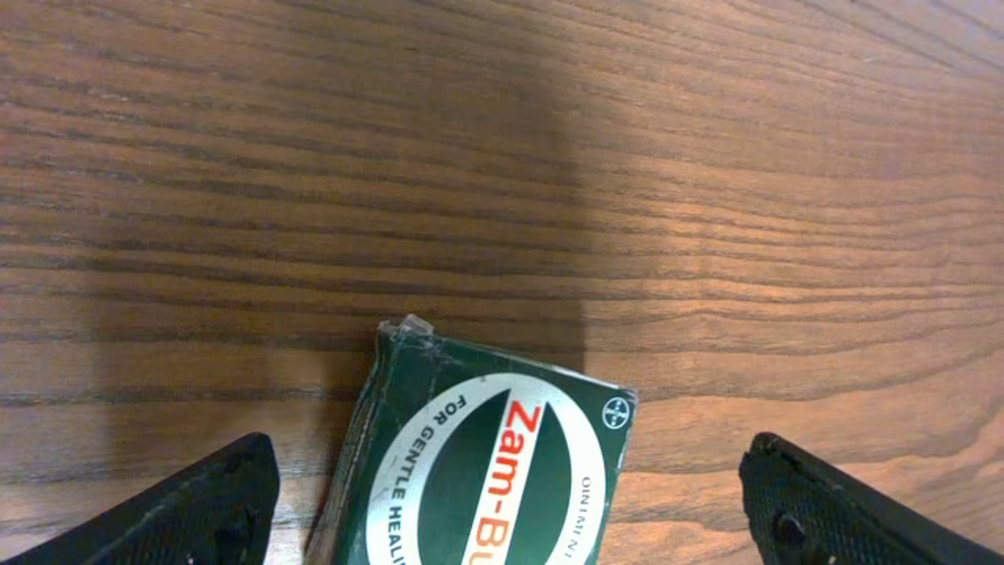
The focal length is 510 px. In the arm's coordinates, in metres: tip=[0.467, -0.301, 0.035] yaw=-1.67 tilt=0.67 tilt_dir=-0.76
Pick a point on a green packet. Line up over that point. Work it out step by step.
Green packet: at (482, 455)
Spot straight below the gripper: (486, 455)
Offset right in the image ≈ -0.001 m
Offset up in the image ≈ 0.000 m
Image right, in the arm's axes = (cos(yaw), sin(yaw)) = (cos(-1.67), sin(-1.67)) = (-0.099, -0.995)
Image up, in the arm's axes = (-sin(yaw), cos(yaw)) = (0.995, -0.099)
Move = offset right × image right + offset up × image up = -0.001 × (-0.099, -0.995) + 0.000 × (0.995, -0.099) = (0.000, 0.001) m
Target = tip + move = (0.467, -0.301) + (0.000, 0.001) = (0.467, -0.300) m
Distance to move = √(0.000² + 0.001²) = 0.001 m
Already lined up (within 0.02 m)? 0.001 < 0.02, so yes
